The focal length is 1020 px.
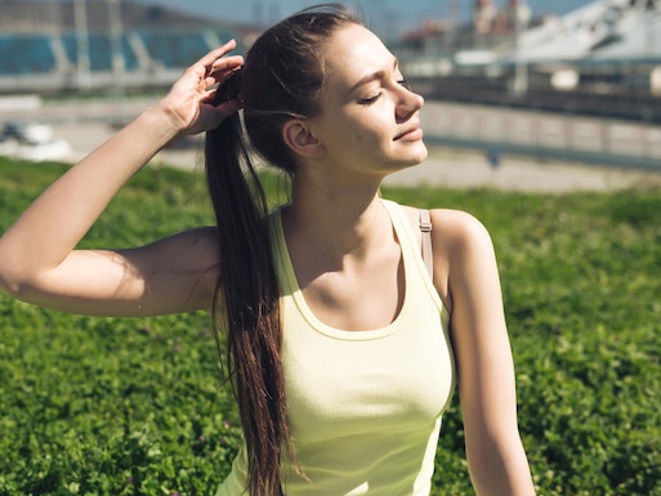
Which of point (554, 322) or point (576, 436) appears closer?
point (576, 436)

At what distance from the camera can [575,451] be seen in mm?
4406

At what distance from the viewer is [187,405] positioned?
4876mm

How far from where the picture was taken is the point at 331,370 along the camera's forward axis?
2356 millimetres

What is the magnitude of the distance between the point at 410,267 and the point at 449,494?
6.16 feet

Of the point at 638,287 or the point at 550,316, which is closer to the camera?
the point at 550,316

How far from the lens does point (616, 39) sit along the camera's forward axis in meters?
60.2

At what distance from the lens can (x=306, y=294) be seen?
8.17 feet

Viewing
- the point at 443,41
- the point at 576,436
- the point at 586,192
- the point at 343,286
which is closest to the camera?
the point at 343,286

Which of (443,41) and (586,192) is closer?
(586,192)

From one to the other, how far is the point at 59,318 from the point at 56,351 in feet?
2.69

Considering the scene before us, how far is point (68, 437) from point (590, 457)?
220 cm

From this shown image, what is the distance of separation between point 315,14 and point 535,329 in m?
4.81

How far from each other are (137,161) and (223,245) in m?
0.29

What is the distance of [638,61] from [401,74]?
4258 cm

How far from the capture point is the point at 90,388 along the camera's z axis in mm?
5161

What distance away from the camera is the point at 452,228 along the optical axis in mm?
2461

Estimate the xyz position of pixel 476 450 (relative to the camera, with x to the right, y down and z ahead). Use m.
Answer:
(0.35, 0.49, 2.47)

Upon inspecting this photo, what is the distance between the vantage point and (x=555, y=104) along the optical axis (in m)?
43.5

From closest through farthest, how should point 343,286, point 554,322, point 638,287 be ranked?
1. point 343,286
2. point 554,322
3. point 638,287

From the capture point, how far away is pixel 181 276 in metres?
2.49

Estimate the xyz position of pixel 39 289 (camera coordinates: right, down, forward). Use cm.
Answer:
(-68, 10, 239)

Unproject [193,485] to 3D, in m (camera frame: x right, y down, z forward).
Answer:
(-0.50, 0.87, 3.75)
